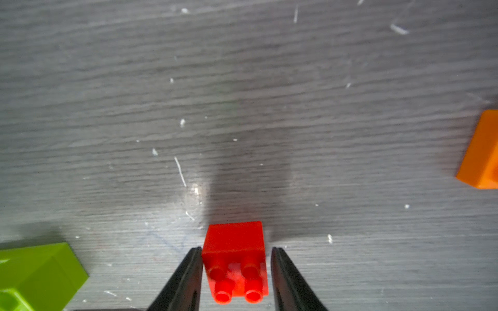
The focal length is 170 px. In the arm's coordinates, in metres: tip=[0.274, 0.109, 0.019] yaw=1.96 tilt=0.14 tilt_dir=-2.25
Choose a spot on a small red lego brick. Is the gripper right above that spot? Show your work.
Small red lego brick: pixel (233, 236)
Going straight down, the gripper lands at: (243, 255)
Error right in the picture ~ -0.005 m
Error up in the picture ~ 0.014 m
Picture right, in the arm's axes = (cos(yaw), sin(yaw)) = (cos(1.96), sin(1.96)) = (-0.379, 0.925)
Picture up, in the arm's axes = (-sin(yaw), cos(yaw)) = (-0.925, -0.379)
Move = error right * picture right + error up * picture up = -0.005 * (-0.379, 0.925) + 0.014 * (-0.925, -0.379) = (-0.011, -0.010) m
Target = tip + move = (0.274, 0.109) + (-0.011, -0.010) = (0.263, 0.099) m
Length of the move = sqrt((-0.011)**2 + (-0.010)**2) = 0.015 m
Lined up (within 0.02 m)? 0.015 < 0.02, so yes
